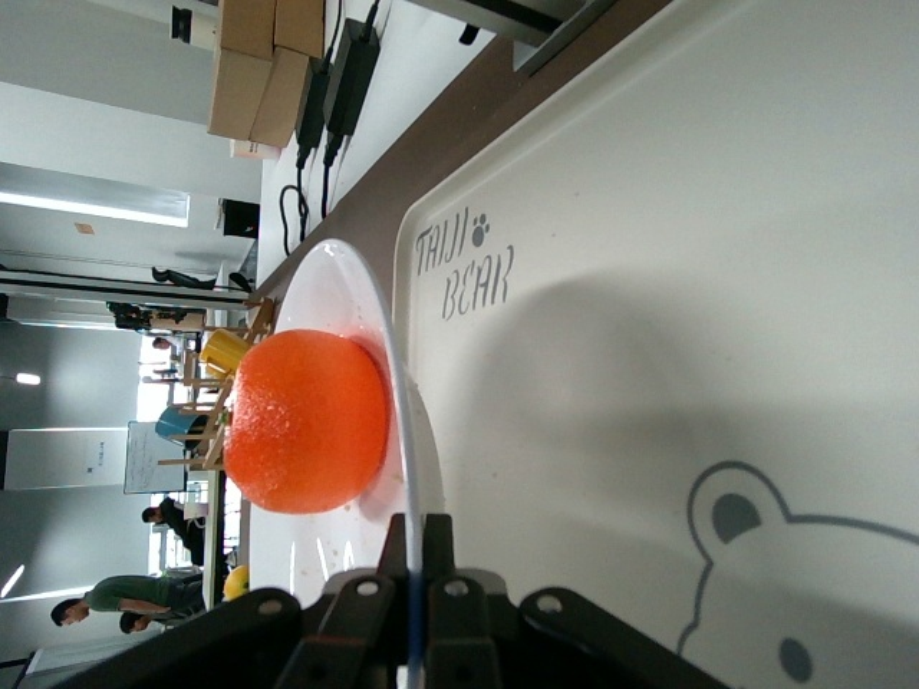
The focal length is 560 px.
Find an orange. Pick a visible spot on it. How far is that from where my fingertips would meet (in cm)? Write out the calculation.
Where the fingertips would meet: pixel (426, 549), depth ≈ 16.4 cm
Orange: pixel (305, 445), depth ≈ 19.5 cm
Ahead = object depth - fingertip depth = 19.5 - 16.4 = 3.1 cm
Right of the fingertips ≈ -4.5 cm
Down from the fingertips ≈ -2.5 cm
Straight-line distance = √(ahead² + right² + down²) = √(3.1² + (-4.5)² + (-2.5)²) = 6.0 cm
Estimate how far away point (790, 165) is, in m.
0.160
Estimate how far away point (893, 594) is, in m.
0.129
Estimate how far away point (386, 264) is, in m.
0.472
